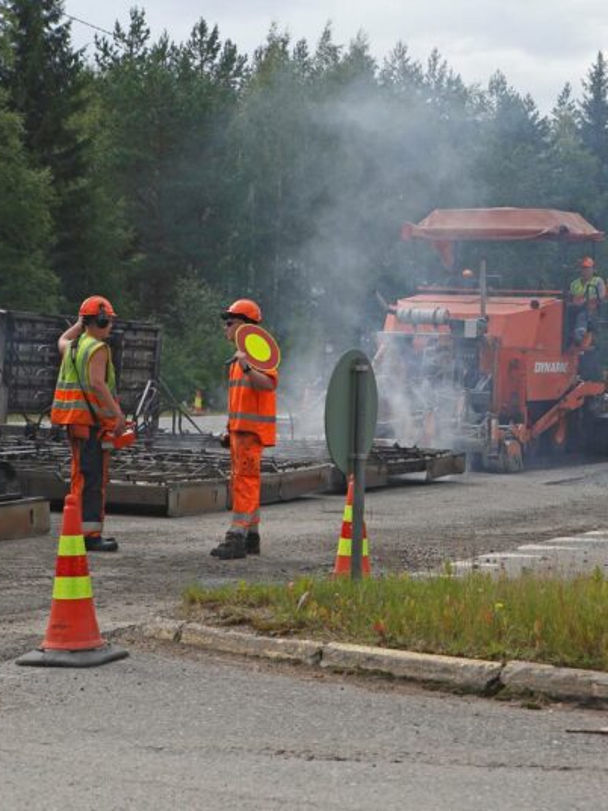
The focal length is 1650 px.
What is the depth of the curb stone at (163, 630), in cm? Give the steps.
Opposite edges: (142, 626), (181, 632)
True size ≈ 21.1 cm
Apparent size = √((181 - 142)² + (632 - 626)²) = 39 px
Distance from the camera = focal length · true size / apparent size = 1650 · 21.1 / 39 = 892.7 cm
